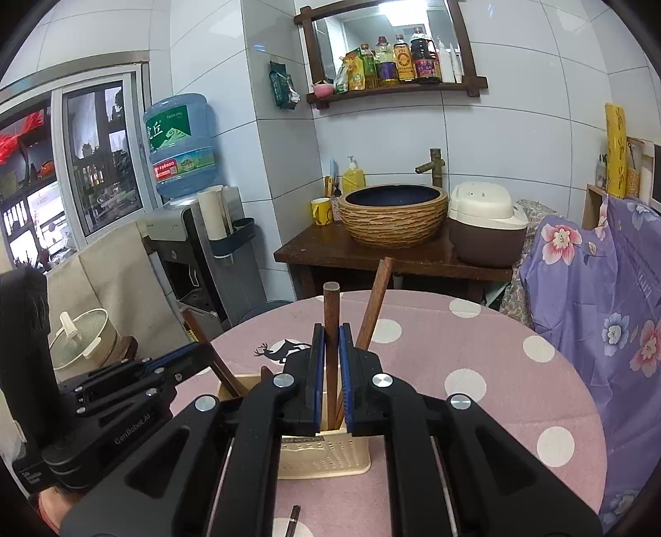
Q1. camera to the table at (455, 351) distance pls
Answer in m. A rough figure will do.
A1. Roughly 0.39 meters from the viewpoint.

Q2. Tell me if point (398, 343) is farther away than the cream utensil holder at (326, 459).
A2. Yes.

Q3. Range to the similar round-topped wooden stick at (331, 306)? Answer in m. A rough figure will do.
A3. It's roughly 0.13 meters from the lens.

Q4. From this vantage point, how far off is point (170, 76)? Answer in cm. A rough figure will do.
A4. It's 77 centimeters away.

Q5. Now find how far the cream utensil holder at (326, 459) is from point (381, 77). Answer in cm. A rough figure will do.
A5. Straight line: 111 centimeters.

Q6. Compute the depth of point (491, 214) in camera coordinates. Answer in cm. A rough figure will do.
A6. Around 51 centimeters.

